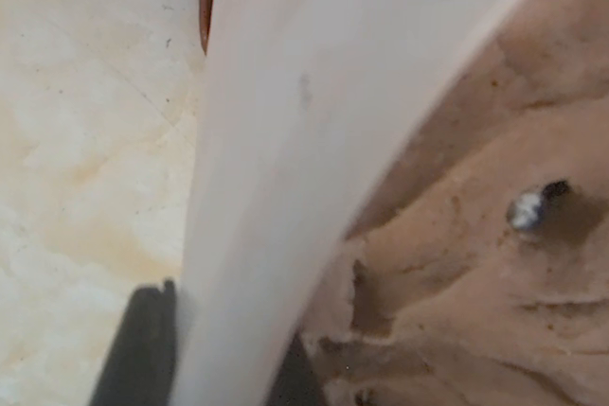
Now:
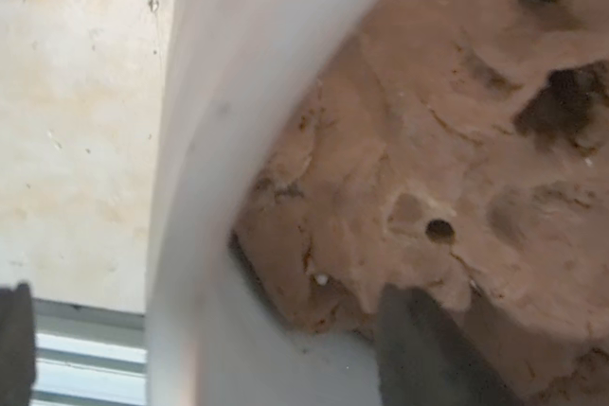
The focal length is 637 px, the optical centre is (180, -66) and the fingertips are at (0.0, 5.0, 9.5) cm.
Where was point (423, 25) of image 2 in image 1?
[482, 313]
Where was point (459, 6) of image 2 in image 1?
[490, 286]
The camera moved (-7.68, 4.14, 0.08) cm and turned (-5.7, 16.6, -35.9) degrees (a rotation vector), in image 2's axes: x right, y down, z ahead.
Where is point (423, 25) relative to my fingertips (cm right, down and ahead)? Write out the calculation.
Same point in image 1: (482, 313)
Lens distortion: small
With the camera's turn undone = (482, 313) rotated by (5.7, -16.6, 35.9) degrees = (51, 264)
Parallax in x = 51 - 423 = -372 px
Pixels from centre = 51 - 180 = -129 px
Depth = (focal length * move right - pixels from centre * move ahead) / parallax = (637 * (-7.68) - (-129) * 0.08) / (-372) = (-4892.16 - (-10.32)) / (-372) = -4881.84 / (-372) = 13.1 cm
Right of the camera: about 5.0 cm
Down from the camera: about 1.7 cm
From the fingertips = (right, down, depth) - fingertips = (5.0, 1.7, 13.1) - (0.0, 5.0, 9.5) = (5.0, -3.3, 3.6) cm
Between the fingers? no
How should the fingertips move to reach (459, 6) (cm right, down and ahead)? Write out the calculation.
Same point in image 1: (490, 286)
Lens distortion: small
With the camera's turn undone = (490, 286) rotated by (5.7, -16.6, 35.9) degrees = (71, 247)
Parallax in x = 71 - 459 = -388 px
Pixels from centre = 71 - 180 = -109 px
Depth = (focal length * move right - pixels from centre * move ahead) / parallax = (637 * (-7.68) - (-109) * 0.08) / (-388) = (-4892.16 - (-8.72)) / (-388) = -4883.44 / (-388) = 12.6 cm
Right of the camera = (x - centre x) * depth / focal length = (459 - 180) * 12.6 / 637 = 5.5 cm
Down from the camera = (y - centre y) * depth / focal length = (6 - (-66)) * 12.6 / 637 = 1.4 cm
From the fingertips = (right, down, depth) - fingertips = (5.5, 1.4, 12.6) - (0.0, 5.0, 9.5) = (5.5, -3.6, 3.1) cm
Between the fingers? no
